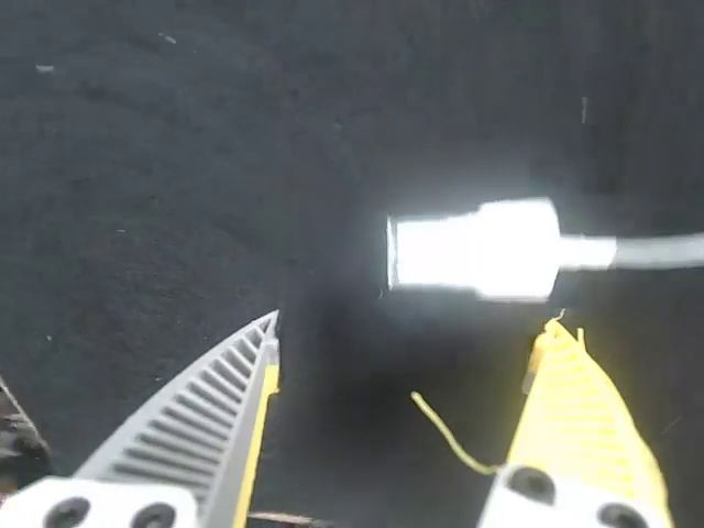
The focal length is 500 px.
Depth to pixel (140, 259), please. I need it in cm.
About 14.7 centimetres.
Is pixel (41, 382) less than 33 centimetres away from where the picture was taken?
Yes.
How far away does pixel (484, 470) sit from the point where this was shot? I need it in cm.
About 16.7 centimetres.
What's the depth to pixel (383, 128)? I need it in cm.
About 13.5 centimetres.
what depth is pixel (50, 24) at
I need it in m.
About 0.128 metres.
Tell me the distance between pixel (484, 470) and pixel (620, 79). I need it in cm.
About 12.6 centimetres.
